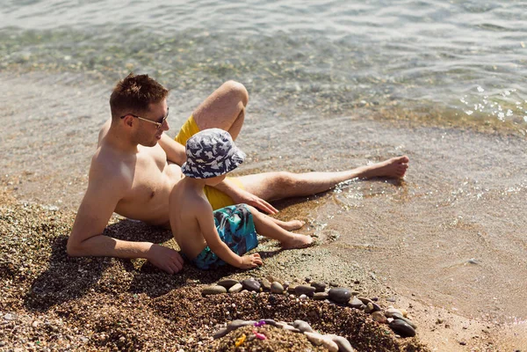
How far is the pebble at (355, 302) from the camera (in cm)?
398.8
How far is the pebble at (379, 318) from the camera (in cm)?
387.9
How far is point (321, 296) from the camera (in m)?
4.059
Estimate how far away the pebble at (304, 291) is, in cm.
413.3
